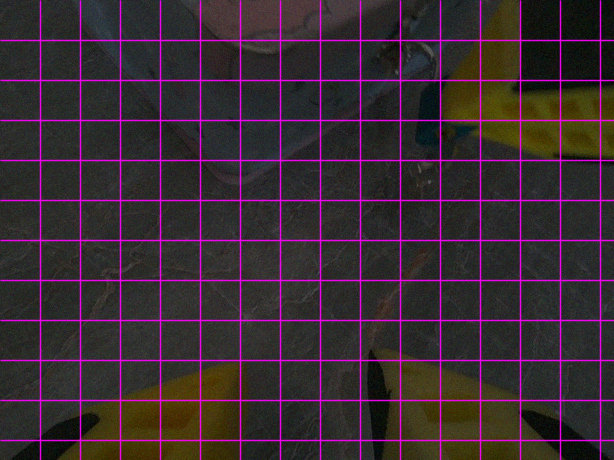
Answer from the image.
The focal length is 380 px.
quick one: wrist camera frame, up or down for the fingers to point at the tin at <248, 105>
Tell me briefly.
Up, toward the tin at <248, 105>.
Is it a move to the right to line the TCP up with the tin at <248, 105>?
no
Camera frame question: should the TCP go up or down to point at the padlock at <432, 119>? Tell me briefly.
The answer is up.
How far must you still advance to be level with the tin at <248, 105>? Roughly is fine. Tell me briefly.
2 inches ahead.
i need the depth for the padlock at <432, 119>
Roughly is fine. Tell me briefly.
Somewhere near 6 inches.
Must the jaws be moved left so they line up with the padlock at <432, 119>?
no
